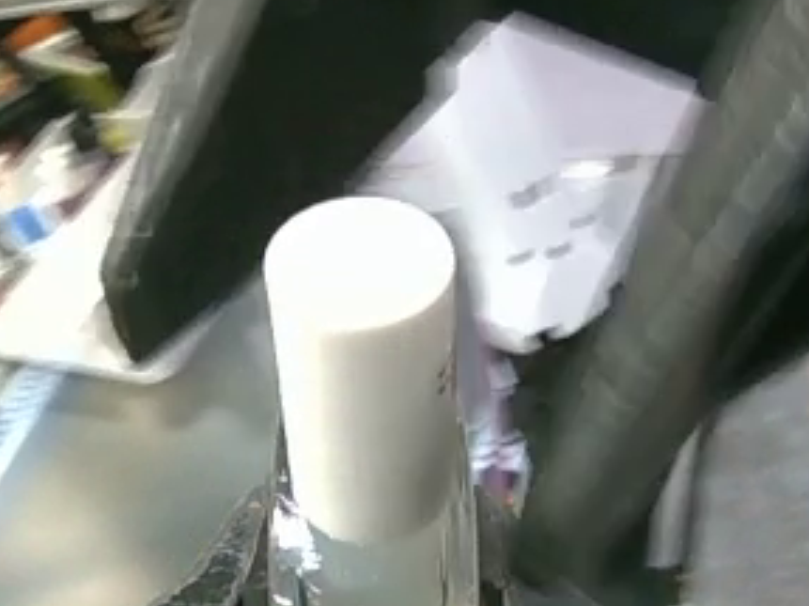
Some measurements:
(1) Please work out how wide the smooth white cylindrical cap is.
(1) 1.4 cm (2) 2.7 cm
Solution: (1)
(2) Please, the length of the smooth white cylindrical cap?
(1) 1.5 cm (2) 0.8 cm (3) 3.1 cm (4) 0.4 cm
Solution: (3)
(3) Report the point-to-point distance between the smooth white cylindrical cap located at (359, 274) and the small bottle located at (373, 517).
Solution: 2.4 cm.
